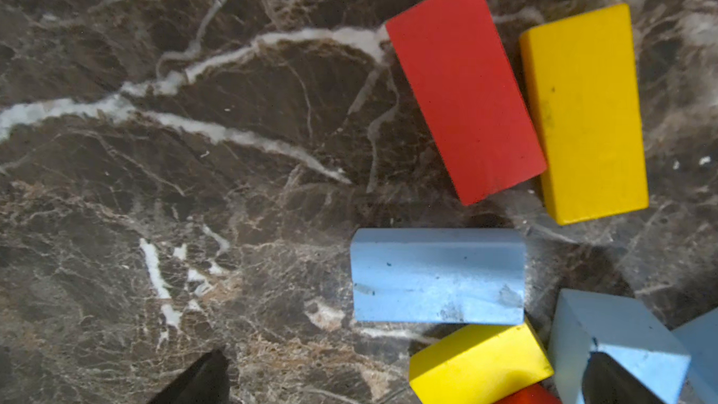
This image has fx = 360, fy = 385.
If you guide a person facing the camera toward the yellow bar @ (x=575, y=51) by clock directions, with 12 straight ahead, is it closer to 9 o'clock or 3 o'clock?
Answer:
9 o'clock
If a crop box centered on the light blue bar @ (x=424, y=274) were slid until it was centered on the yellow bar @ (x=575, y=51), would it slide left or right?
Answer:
Right
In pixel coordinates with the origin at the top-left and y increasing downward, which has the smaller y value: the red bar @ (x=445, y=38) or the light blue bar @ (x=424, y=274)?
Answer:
The red bar
